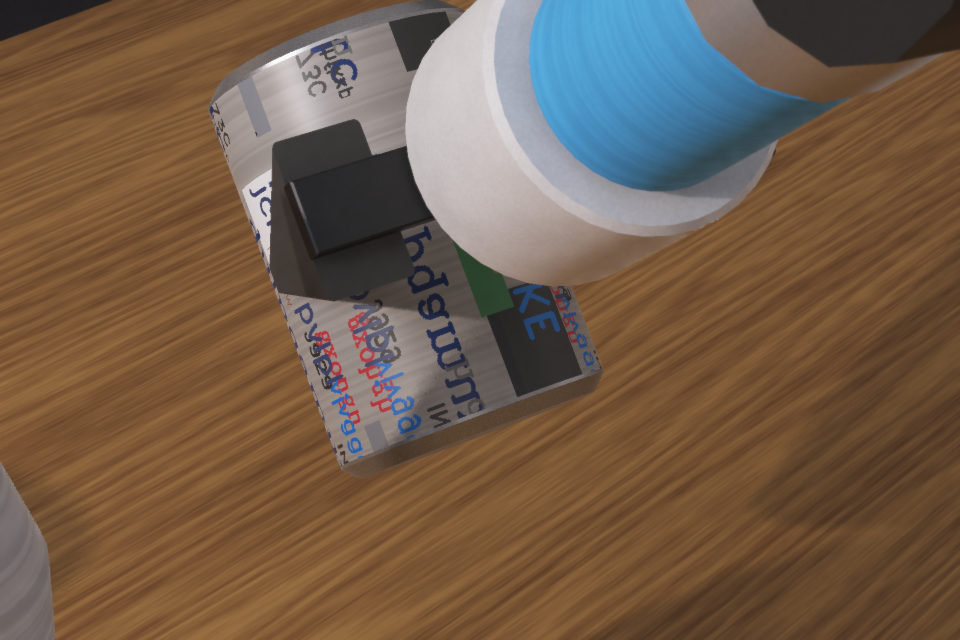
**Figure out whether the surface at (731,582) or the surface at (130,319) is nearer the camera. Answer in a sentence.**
Of the two, the surface at (130,319) and the surface at (731,582), the one nearest the camera is the surface at (731,582).

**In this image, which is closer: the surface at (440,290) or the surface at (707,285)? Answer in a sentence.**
Between the surface at (440,290) and the surface at (707,285), the one closer to the camera is the surface at (440,290).

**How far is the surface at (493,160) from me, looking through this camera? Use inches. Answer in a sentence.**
Relative to the camera, the surface at (493,160) sits at a depth of 17.6 inches.

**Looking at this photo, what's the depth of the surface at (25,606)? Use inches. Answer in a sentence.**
The distance between the lens and the surface at (25,606) is 17.9 inches.

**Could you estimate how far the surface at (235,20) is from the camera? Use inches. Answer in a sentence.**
The distance from the camera to the surface at (235,20) is 41.3 inches.

